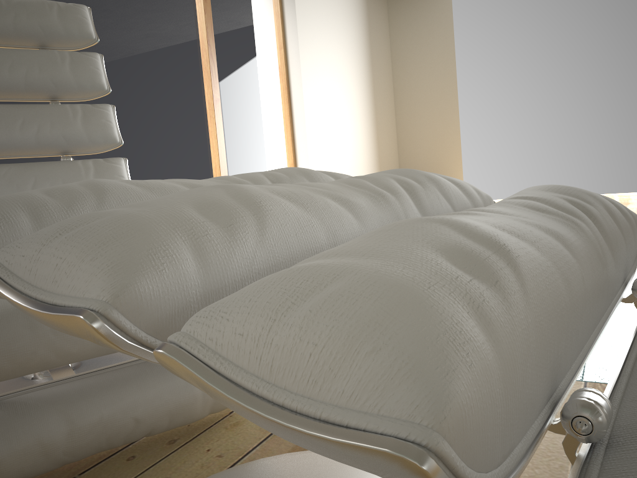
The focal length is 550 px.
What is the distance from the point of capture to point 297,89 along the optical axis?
4.59m

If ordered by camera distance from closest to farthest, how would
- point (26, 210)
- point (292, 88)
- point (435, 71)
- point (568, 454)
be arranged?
point (568, 454), point (26, 210), point (292, 88), point (435, 71)

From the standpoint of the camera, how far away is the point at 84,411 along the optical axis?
0.83 m

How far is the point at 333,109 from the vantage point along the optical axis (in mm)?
5035

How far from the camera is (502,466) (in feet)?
0.67

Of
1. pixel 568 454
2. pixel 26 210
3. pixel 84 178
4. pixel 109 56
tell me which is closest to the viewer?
pixel 568 454

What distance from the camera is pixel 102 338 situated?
25cm

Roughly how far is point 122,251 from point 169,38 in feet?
11.4

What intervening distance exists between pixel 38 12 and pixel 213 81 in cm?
234

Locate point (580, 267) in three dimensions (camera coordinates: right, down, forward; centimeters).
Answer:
(16, 3, 35)

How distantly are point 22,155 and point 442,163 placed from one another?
5.29 metres

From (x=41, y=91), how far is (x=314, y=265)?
56.9 inches

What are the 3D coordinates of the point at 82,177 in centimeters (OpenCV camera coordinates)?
(-59, -11, 137)

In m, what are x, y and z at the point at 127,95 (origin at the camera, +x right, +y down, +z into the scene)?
(-1.09, -0.72, 3.14)

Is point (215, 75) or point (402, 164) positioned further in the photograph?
point (402, 164)

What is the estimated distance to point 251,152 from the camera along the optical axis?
4.16 m

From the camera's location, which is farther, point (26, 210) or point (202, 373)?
point (26, 210)

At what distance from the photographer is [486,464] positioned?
19 cm

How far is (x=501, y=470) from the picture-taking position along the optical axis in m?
0.20

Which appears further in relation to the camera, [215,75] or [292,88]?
[292,88]

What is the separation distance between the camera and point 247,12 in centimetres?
418

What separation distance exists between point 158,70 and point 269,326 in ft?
11.3

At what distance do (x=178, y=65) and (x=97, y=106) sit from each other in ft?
7.11
